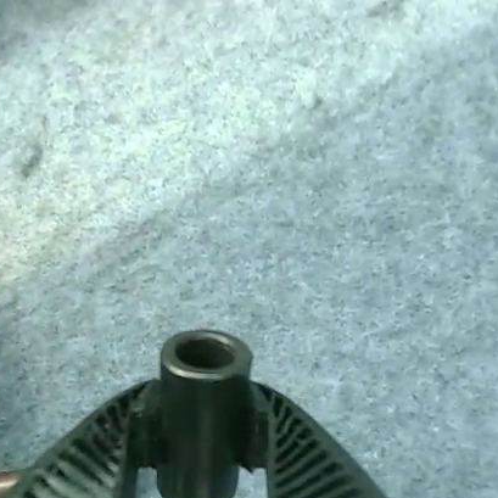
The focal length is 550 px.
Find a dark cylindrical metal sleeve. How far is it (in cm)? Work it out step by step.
Location: (205, 398)
Opposite edges: (162, 420), (248, 422)
Size in the image = sqrt((248 - 162)^2 + (422 - 420)^2) = 86 px
Physical size: about 1.9 cm
Distance = focal length * physical size / size in the image = 550 * 1.9 / 86 = 12.2 cm
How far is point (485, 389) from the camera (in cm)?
16.3
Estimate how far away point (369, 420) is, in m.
0.165
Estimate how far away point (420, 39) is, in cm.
18.8
